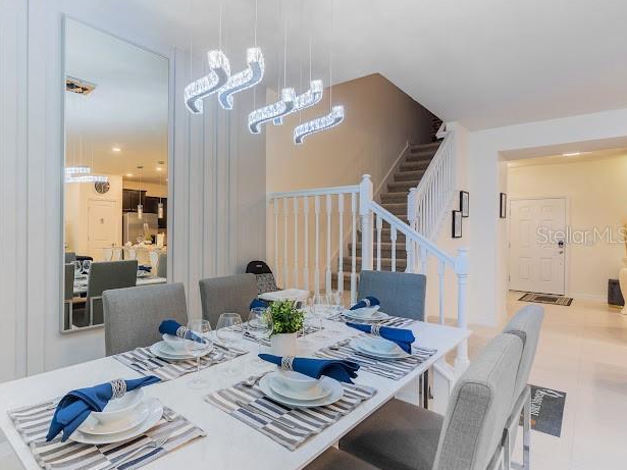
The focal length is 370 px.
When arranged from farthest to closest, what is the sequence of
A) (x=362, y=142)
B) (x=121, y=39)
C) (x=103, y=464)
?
(x=362, y=142), (x=121, y=39), (x=103, y=464)

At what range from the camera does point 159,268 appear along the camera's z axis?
111 inches

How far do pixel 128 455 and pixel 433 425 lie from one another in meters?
1.11

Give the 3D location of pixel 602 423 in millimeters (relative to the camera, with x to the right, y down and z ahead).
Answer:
(1926, 1259, 2472)

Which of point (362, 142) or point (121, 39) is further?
point (362, 142)

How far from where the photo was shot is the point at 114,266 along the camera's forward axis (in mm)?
2498

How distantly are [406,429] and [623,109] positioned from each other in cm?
469

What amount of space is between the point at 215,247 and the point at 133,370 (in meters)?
1.92

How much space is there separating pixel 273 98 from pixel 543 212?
6.15 metres

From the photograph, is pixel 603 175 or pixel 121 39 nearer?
pixel 121 39

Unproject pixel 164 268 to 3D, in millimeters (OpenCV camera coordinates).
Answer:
(-1131, 255, 2827)

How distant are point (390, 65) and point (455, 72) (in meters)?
0.62

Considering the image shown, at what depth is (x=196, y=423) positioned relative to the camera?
3.07 ft

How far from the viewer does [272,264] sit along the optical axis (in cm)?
373

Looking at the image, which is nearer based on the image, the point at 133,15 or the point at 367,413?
the point at 367,413

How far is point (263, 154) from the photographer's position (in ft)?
11.8

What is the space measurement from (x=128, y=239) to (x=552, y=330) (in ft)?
16.2

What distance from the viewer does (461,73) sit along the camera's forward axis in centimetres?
335

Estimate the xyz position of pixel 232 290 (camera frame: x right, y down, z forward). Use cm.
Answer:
(-48, 33, 222)

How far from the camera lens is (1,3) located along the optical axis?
1988 mm

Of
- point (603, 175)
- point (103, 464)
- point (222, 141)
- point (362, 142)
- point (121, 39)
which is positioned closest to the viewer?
point (103, 464)

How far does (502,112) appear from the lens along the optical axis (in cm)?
435

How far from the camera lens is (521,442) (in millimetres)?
2221
